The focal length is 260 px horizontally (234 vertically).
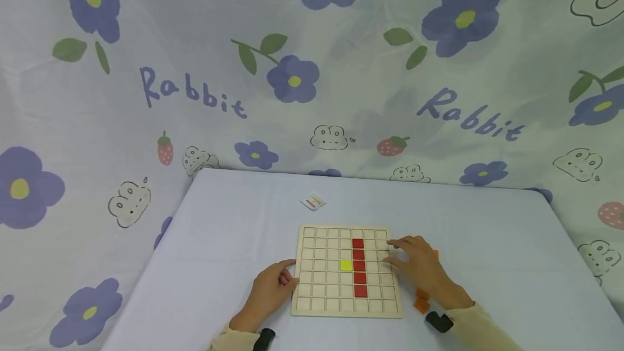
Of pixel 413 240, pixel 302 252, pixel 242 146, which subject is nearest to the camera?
pixel 413 240

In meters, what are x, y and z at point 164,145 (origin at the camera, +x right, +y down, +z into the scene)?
(-0.333, -0.074, 0.615)

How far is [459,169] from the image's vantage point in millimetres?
681

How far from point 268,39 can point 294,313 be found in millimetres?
566

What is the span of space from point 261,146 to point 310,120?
16.5cm

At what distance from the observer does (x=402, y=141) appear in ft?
2.035

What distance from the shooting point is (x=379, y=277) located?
1.779ft

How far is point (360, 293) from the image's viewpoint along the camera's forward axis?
1.708 ft

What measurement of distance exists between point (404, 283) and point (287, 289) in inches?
9.71

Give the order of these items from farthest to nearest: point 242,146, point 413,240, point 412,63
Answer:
point 242,146
point 413,240
point 412,63

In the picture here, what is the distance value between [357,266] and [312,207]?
0.651 ft

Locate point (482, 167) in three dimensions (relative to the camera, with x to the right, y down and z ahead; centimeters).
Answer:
(45.6, -2.5, 67.0)

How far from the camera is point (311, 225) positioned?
2.087 feet

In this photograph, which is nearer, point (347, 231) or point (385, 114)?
point (385, 114)

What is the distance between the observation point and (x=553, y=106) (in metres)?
0.500

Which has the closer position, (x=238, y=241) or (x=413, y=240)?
(x=413, y=240)

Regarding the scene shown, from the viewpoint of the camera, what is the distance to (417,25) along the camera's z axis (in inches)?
16.54

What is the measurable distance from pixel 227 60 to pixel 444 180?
63.6cm

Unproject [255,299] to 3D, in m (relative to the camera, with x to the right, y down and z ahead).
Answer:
(-0.099, 0.243, 0.460)

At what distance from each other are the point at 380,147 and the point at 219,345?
53.8 cm

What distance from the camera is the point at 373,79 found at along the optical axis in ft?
1.656

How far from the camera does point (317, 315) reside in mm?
494
